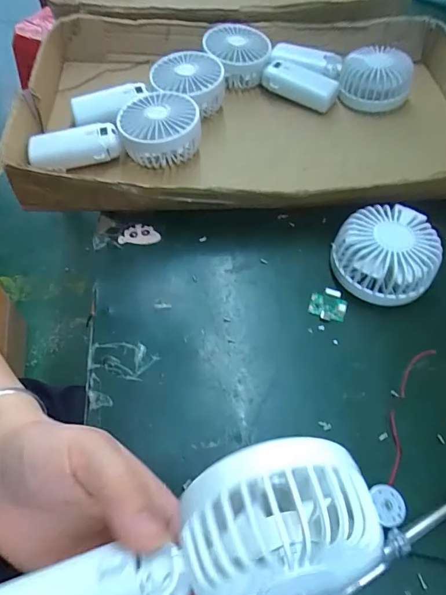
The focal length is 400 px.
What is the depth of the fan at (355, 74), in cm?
52.9
